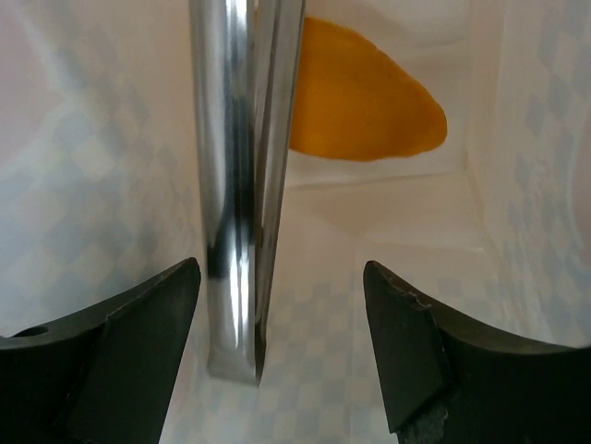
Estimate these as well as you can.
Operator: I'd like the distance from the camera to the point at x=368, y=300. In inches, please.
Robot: Roughly 5.4 in.
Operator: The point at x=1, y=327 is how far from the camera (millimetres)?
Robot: It's about 96 mm away.
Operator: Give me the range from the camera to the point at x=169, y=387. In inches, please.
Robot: Approximately 4.5 in.
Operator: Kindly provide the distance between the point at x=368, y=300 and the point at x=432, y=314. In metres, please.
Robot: Around 0.051 m, point to point.
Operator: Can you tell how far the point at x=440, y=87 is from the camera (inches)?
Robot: Somewhere near 8.4 in.
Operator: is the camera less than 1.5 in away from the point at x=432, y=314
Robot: No
